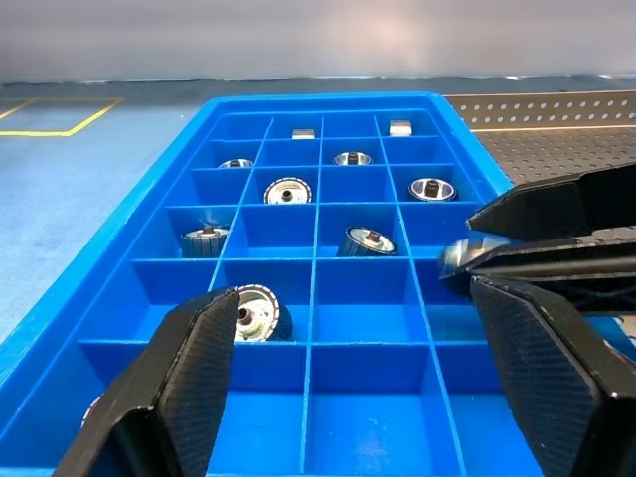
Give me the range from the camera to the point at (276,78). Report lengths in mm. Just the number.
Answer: 652
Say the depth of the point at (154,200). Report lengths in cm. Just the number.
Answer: 24.9
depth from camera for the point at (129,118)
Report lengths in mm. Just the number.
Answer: 539
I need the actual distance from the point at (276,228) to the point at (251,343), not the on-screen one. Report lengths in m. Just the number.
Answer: 0.114
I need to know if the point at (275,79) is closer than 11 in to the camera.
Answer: no
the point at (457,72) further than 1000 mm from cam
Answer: no
